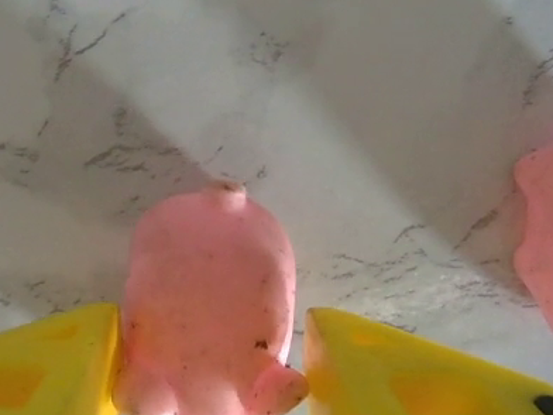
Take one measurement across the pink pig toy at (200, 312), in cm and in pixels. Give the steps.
Real size ≈ 2.8 cm
Opposite edges: (123, 320), (294, 303)
Size in pixels = √((294 − 123)² + (320 − 303)²) = 172 px
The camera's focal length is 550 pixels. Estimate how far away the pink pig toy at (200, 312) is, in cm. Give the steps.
Depth = focal length × real size / size in pixels = 550 × 2.8 / 172 = 9.0 cm
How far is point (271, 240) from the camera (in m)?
0.09
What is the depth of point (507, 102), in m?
0.11
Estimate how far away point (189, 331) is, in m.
0.09
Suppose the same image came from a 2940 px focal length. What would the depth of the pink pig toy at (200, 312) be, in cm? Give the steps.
Depth = focal length × real size / size in pixels = 2940 × 2.8 / 172 = 47.9 cm
